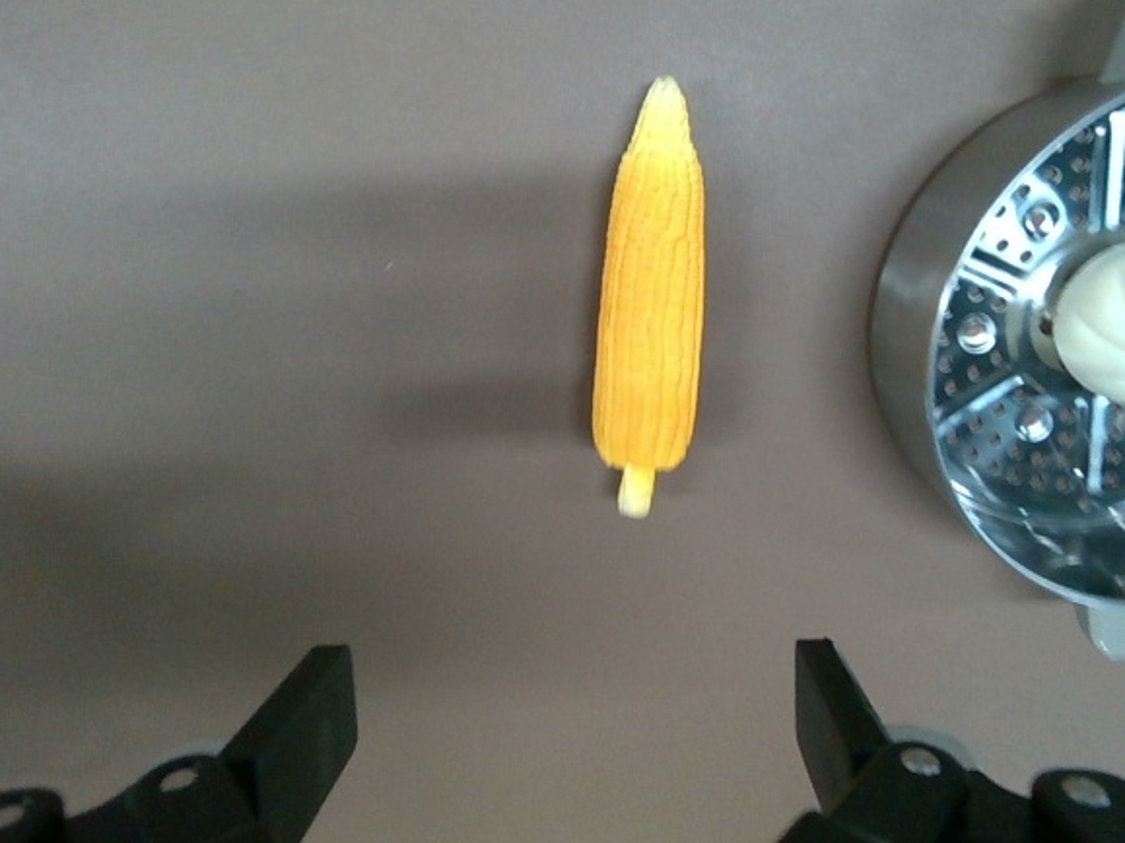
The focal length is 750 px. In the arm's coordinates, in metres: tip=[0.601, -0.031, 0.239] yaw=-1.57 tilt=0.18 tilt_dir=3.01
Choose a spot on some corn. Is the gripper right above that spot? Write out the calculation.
Corn: pixel (646, 397)
Where the gripper would land: (608, 388)
Error right in the image ≈ 0.018 m
Error up in the image ≈ -0.003 m
Image right, in the arm's axes = (cos(yaw), sin(yaw)) = (cos(-1.57), sin(-1.57)) = (0.001, -1.000)
Image up, in the arm's axes = (-sin(yaw), cos(yaw)) = (1.000, 0.001)
Move = error right × image right + error up × image up = 0.018 × (0.001, -1.000) + (-0.003) × (1.000, 0.001) = (-0.003, -0.018) m
Goal = tip + move = (0.601, -0.031) + (-0.003, -0.018) = (0.598, -0.049) m
Distance to move = √((-0.003)² + (-0.018)²) = 0.018 m
Lined up (within 0.02 m)? 0.018 < 0.02, so yes
